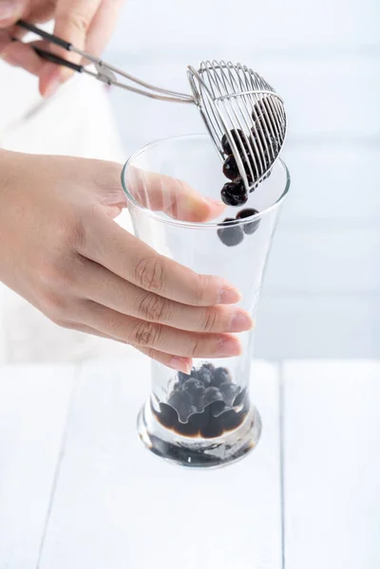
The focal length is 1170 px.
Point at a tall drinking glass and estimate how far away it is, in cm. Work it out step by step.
Position in the image: (218, 251)
Edge pixels: (199, 135), (207, 465)
Size in the image = √((207 − 199)² + (465 − 135)²) = 330 px
Physical size ≈ 17.6 cm
Depth = focal length × physical size ÷ size in the image = 1170 × 17.6 ÷ 330 = 62.4 cm
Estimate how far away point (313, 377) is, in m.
0.708
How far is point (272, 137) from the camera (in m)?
0.568
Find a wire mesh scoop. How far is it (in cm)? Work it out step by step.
Position in the image: (217, 103)
Edge pixels: (19, 24), (283, 137)
Size in the image = √((283 − 19)² + (137 − 24)²) = 287 px
Physical size ≈ 14.0 cm
Depth = focal length × physical size ÷ size in the image = 1170 × 14.0 ÷ 287 = 57.1 cm
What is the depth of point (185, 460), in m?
0.653
